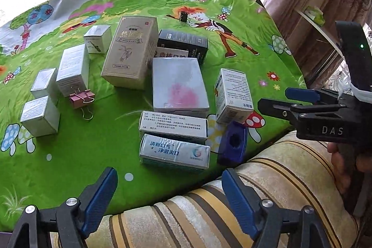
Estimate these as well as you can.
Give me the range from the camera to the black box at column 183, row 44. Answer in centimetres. 23.7
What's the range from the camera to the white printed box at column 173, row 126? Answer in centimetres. 17.0
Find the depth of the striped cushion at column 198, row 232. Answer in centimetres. 10.7
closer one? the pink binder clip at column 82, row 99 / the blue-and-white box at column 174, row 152 blue-and-white box
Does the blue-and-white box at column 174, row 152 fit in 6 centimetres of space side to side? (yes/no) yes
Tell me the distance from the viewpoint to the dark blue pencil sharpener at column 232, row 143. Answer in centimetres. 18.0
